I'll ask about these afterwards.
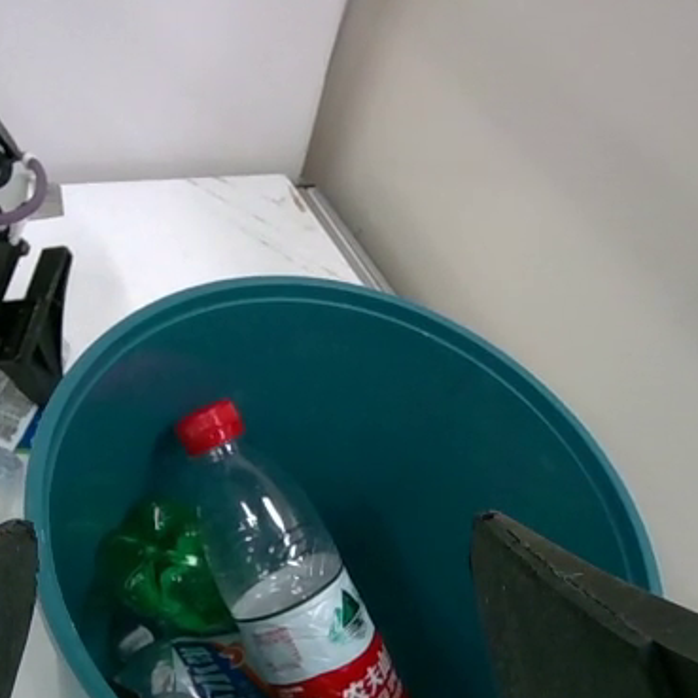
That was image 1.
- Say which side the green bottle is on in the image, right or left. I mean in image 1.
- left
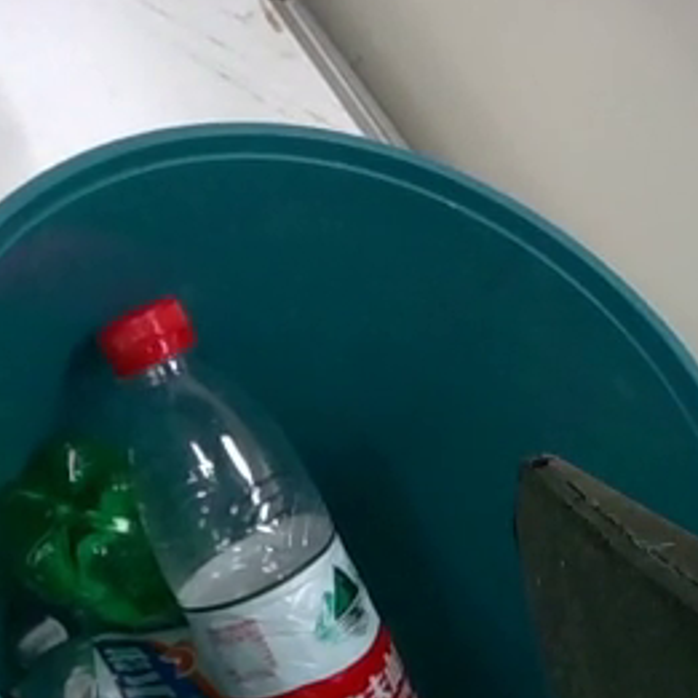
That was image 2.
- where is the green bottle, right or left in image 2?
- left
